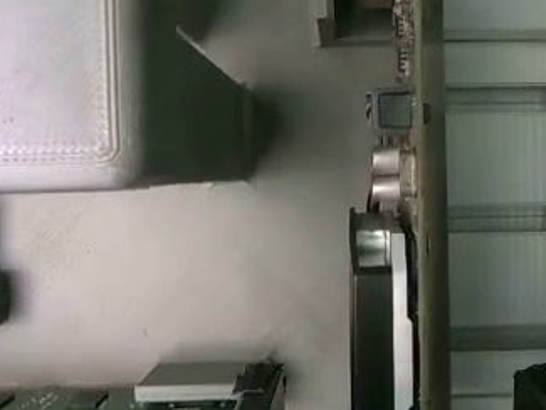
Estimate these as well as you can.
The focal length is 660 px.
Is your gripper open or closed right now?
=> Can't tell from this view.
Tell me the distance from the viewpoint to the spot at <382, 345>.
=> 0.139 m.
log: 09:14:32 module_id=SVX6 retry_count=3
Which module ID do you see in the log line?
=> The module ID is SVX6.
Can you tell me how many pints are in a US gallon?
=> There are 8 US pints in a US gallon.
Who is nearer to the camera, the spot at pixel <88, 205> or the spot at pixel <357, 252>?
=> The spot at pixel <357, 252>.
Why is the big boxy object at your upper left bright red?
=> It isn't red; it's grey.
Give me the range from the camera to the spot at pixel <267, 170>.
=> 0.216 m.
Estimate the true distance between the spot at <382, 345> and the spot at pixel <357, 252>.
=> 0.020 m.
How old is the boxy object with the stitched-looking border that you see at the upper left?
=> I can't tell its age from a photo.
